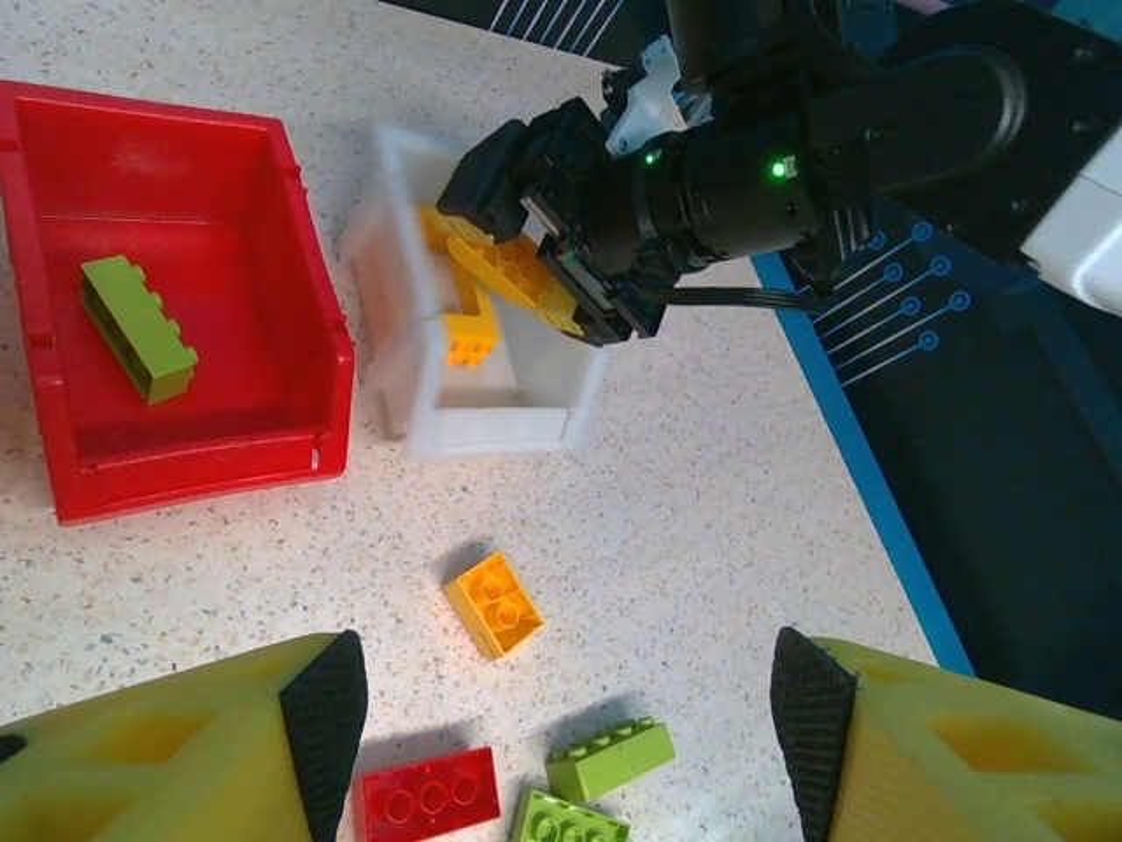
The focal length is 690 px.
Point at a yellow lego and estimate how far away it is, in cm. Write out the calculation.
Location: (488, 597)
Endpoints: (471, 569), (517, 644)
Size in pixels = √((517 − 471)² + (644 − 569)²) = 88 px
Actual size ≈ 4.8 cm
Distance from the camera = focal length × actual size ÷ size in pixels = 690 × 4.8 ÷ 88 = 37.6 cm
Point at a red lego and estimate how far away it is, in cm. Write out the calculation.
Location: (439, 797)
Endpoints: (355, 813), (494, 785)
Size in pixels = √((494 − 355)² + (813 − 785)²) = 142 px
Actual size ≈ 6.5 cm
Distance from the camera = focal length × actual size ÷ size in pixels = 690 × 6.5 ÷ 142 = 31.6 cm
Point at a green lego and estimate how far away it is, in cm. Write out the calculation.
Location: (127, 314)
Endpoints: (95, 262), (180, 392)
Size in pixels = √((180 − 95)² + (392 − 262)²) = 155 px
Actual size ≈ 6.9 cm
Distance from the camera = focal length × actual size ÷ size in pixels = 690 × 6.9 ÷ 155 = 30.7 cm
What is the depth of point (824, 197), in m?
0.230
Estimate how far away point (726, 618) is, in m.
0.477
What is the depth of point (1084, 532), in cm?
54.7
